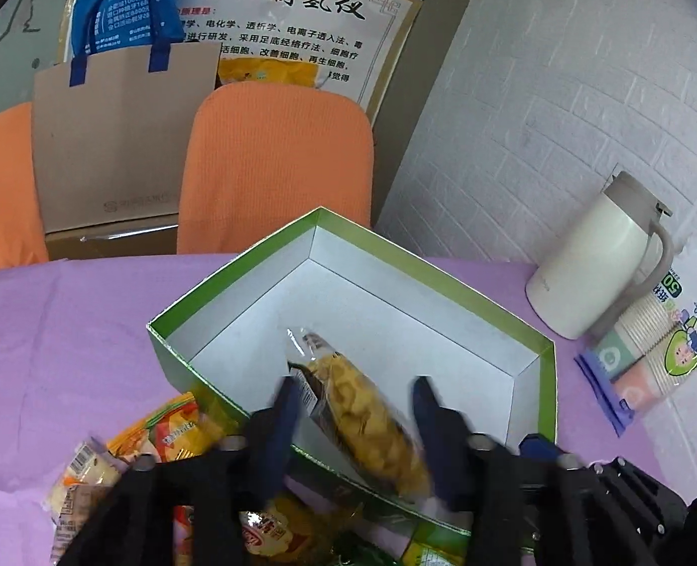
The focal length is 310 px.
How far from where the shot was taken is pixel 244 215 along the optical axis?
533mm

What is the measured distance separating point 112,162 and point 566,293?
83.3 cm

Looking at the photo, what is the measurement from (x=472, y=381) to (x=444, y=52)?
902mm

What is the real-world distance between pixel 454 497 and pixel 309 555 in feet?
0.360

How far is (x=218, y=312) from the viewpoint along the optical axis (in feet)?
0.752

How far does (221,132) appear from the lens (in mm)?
452

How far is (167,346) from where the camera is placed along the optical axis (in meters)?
0.152

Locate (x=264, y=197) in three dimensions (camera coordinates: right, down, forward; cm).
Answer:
(-15.2, -15.6, 53.4)

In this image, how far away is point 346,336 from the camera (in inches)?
11.25

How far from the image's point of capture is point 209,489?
0.177 feet

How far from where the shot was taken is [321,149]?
0.538 metres

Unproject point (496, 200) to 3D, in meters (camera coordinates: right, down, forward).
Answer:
(0.328, -0.189, 0.620)

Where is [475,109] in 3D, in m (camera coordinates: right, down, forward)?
(0.314, -0.442, 0.643)

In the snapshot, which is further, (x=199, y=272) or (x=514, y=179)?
(x=514, y=179)

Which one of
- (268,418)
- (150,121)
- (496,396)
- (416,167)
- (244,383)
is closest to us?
(268,418)

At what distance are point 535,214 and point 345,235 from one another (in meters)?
0.439

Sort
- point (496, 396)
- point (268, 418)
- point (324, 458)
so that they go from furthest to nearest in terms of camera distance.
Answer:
point (496, 396) → point (324, 458) → point (268, 418)

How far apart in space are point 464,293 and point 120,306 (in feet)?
1.074

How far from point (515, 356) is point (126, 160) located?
72.7 cm

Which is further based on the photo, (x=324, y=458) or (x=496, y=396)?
(x=496, y=396)

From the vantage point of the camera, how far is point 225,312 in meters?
0.239

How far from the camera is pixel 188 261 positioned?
0.973 feet
